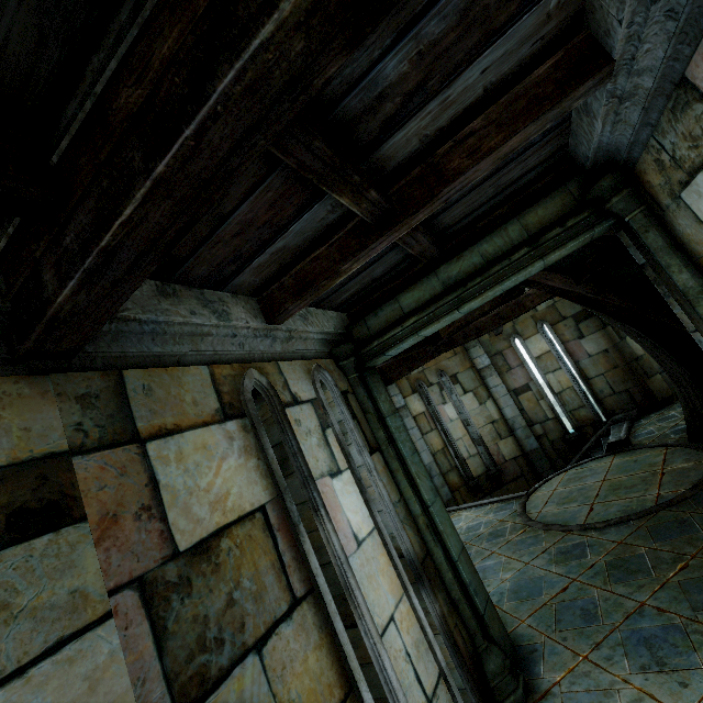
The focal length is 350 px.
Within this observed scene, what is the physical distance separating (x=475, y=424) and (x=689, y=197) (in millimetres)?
9893

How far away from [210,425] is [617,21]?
3.19 meters

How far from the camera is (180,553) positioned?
6.07 feet

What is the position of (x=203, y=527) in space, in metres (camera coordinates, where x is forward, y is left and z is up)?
(2.01, 0.84, -1.01)

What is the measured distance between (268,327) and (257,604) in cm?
204

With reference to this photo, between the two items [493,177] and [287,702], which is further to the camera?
[493,177]

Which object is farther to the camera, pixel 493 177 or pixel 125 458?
pixel 493 177

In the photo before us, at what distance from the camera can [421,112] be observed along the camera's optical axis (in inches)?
81.7

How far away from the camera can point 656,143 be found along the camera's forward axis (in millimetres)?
2373

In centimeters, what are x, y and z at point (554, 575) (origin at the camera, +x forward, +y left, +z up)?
(495, -285, -314)

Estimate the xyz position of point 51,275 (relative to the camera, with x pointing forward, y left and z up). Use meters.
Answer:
(1.44, 1.23, 0.31)

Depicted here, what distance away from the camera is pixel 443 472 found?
10.7m

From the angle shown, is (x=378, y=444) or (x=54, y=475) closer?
(x=54, y=475)

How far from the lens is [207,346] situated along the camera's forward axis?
2.65m

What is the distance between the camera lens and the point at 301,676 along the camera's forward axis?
6.66 ft

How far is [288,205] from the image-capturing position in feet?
7.55

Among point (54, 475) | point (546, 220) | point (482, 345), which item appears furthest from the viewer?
point (482, 345)

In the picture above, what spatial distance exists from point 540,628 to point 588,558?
4.70 feet

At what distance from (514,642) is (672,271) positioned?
4288mm

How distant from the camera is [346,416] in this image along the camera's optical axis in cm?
373

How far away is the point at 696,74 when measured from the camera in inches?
69.2

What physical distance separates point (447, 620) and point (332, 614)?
1725mm

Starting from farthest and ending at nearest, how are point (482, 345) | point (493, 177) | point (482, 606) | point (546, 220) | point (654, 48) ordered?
point (482, 345), point (482, 606), point (546, 220), point (493, 177), point (654, 48)
